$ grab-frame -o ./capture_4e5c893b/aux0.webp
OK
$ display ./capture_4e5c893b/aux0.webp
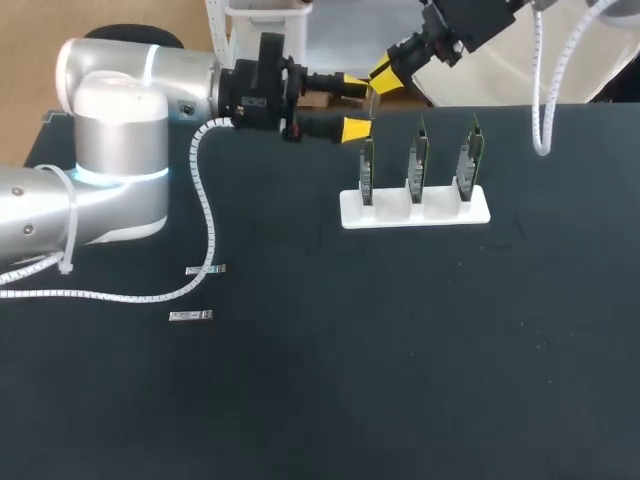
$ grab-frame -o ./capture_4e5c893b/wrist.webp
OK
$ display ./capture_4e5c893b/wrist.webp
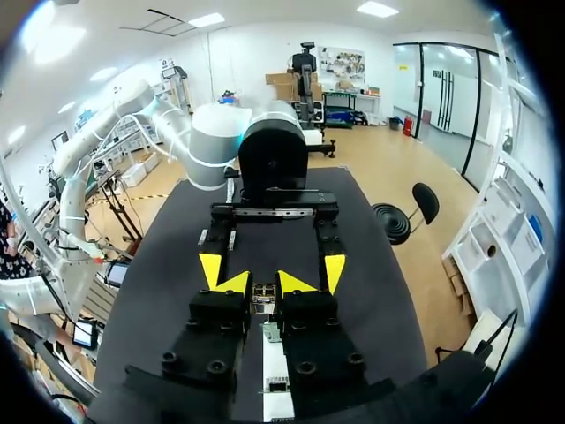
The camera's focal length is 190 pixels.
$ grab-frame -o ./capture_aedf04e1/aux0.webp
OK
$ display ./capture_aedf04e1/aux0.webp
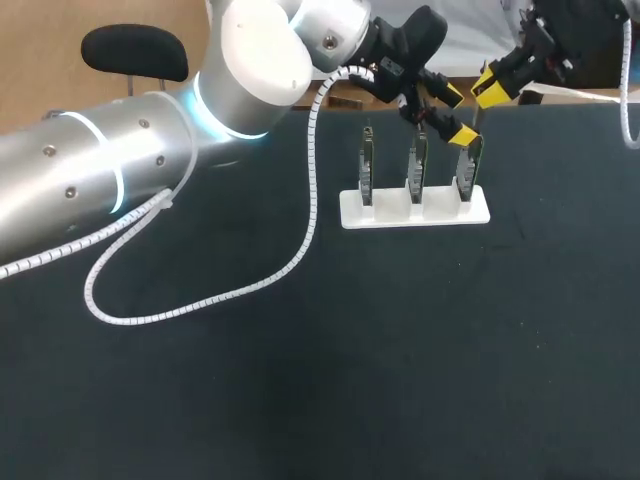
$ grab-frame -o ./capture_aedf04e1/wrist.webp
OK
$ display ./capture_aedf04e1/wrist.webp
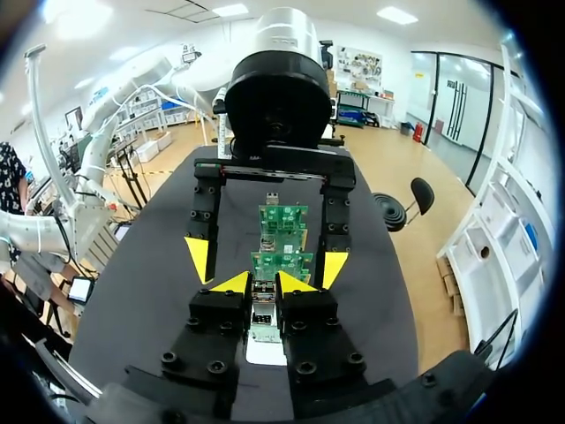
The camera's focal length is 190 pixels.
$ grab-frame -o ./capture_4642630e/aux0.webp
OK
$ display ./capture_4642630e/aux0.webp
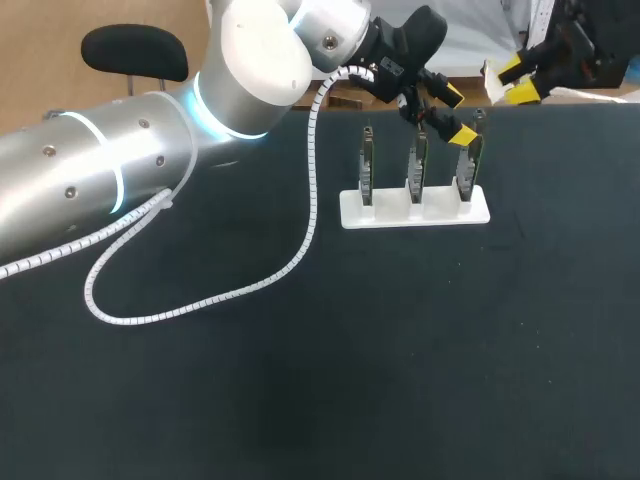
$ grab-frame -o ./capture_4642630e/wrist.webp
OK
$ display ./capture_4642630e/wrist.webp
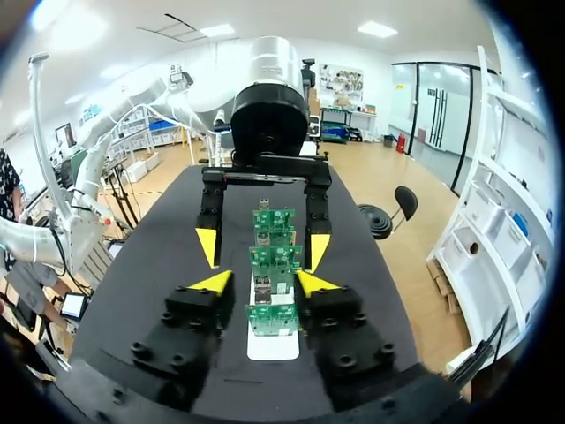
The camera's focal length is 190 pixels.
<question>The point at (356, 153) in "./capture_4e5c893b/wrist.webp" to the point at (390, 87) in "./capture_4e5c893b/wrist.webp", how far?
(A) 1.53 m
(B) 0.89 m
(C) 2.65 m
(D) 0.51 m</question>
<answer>C</answer>
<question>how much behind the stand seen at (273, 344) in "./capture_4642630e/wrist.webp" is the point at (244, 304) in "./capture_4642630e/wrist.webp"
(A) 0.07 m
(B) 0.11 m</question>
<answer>A</answer>
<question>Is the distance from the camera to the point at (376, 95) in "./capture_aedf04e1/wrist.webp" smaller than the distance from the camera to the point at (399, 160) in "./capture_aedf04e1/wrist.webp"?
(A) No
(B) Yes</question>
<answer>A</answer>
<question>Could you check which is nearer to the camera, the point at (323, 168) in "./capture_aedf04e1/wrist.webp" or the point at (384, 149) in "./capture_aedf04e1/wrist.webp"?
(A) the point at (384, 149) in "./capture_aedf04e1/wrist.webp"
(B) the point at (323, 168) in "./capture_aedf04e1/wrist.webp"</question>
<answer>B</answer>
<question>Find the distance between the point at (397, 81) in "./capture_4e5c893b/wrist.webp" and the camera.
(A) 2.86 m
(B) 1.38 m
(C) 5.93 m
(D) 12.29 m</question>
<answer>A</answer>
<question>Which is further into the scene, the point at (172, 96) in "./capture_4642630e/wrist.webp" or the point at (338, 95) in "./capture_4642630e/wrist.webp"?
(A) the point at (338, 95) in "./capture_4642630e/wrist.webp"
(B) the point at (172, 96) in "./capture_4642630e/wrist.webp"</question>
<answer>A</answer>
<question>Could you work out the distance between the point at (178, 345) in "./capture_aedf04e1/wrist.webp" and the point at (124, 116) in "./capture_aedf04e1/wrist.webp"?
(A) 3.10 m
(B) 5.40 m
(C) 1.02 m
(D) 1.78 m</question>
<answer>B</answer>
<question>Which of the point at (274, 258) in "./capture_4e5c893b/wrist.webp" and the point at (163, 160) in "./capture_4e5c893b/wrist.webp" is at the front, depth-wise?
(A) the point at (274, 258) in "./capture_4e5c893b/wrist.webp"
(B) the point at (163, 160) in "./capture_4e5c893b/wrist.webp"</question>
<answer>A</answer>
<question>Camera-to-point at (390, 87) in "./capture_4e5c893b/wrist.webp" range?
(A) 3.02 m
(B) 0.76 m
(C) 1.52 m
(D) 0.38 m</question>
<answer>A</answer>
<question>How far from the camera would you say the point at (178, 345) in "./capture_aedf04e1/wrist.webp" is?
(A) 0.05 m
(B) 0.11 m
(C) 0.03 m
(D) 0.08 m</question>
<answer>A</answer>
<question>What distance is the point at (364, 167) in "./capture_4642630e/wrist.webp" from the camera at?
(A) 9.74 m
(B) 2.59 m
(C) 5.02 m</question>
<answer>B</answer>
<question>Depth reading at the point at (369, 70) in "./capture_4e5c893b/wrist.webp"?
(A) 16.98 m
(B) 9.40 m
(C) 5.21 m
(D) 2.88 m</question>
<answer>D</answer>
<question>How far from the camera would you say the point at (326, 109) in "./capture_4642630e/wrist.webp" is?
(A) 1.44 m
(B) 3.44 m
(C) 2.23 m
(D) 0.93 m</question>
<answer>B</answer>
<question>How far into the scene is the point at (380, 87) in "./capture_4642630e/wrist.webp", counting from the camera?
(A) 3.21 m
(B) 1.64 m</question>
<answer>A</answer>
